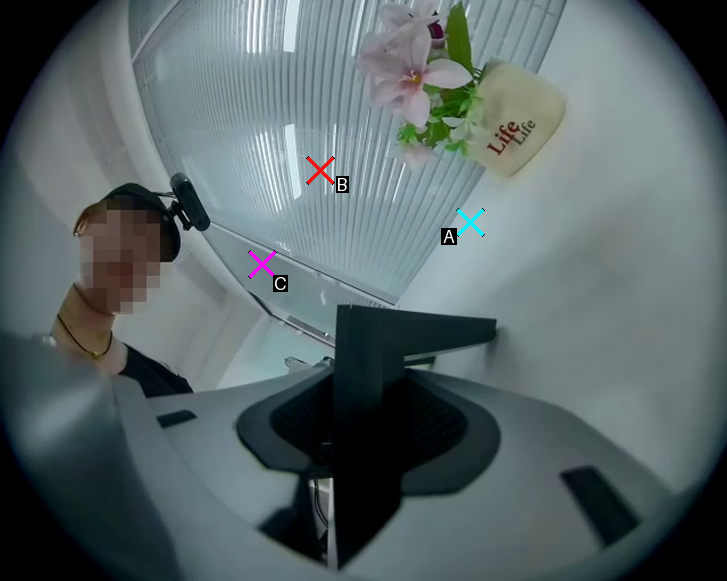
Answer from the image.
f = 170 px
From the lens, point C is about 0.97 metres away.
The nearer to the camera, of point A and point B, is point A.
